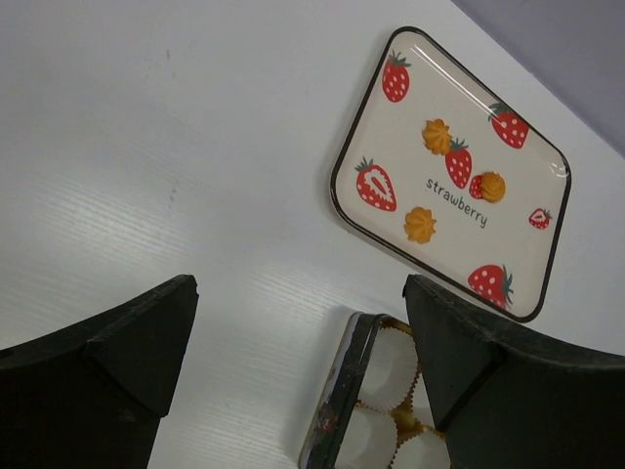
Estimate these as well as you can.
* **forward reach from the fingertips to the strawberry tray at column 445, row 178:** 28 centimetres
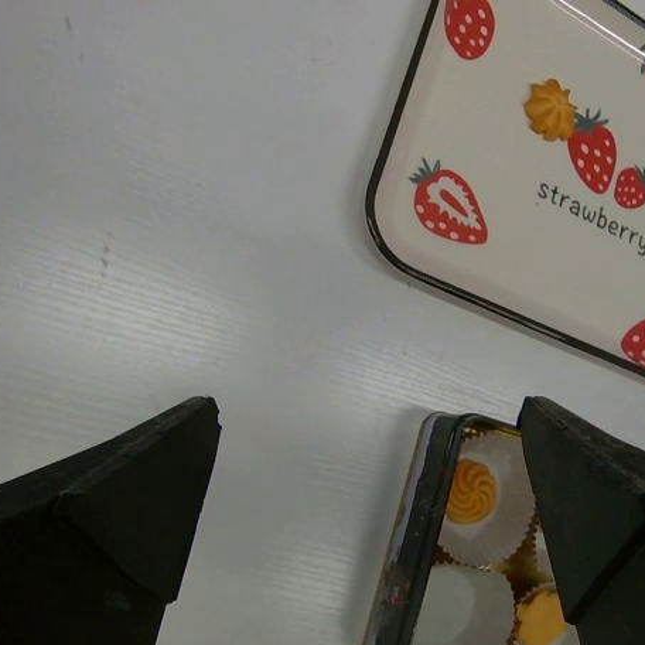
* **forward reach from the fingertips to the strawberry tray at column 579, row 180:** 28 centimetres
